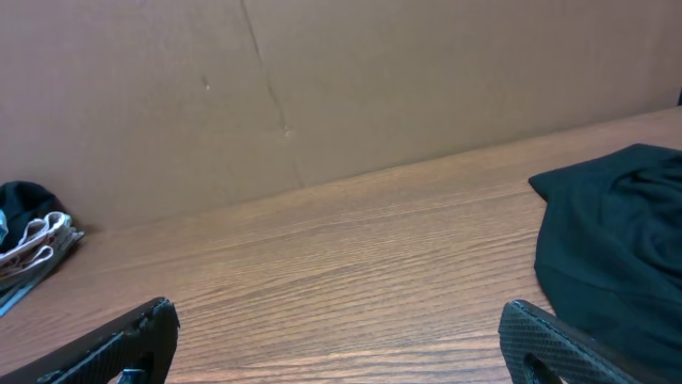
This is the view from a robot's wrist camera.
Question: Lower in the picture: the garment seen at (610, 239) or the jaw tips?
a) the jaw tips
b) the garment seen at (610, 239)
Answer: a

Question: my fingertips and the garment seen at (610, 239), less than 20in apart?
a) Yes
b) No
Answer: a

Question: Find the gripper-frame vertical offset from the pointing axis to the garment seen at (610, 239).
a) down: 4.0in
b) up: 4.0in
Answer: a

